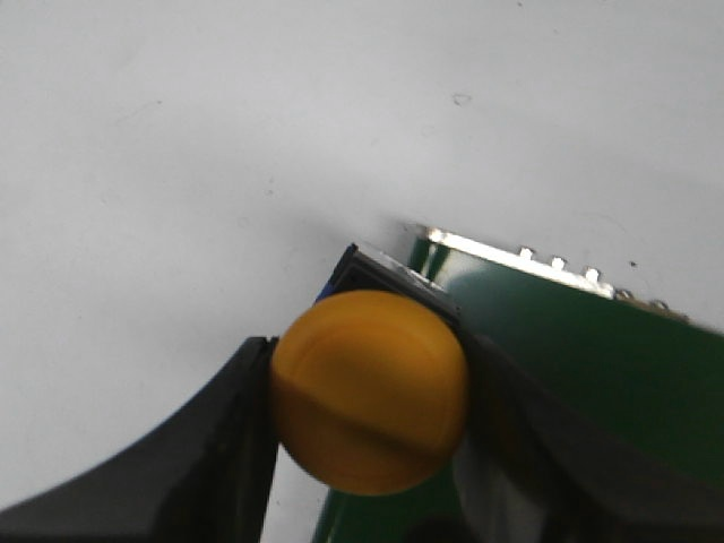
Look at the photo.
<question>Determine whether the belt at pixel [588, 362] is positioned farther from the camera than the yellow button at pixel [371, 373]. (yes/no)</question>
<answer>Yes</answer>
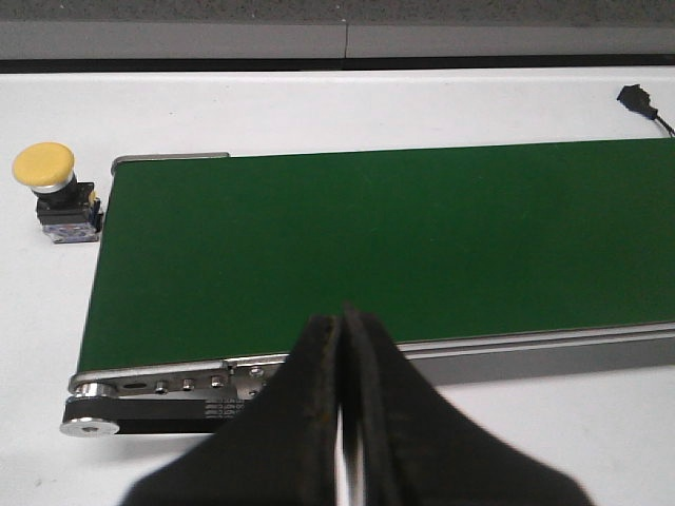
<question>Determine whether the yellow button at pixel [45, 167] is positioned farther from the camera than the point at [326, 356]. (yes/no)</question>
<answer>Yes</answer>
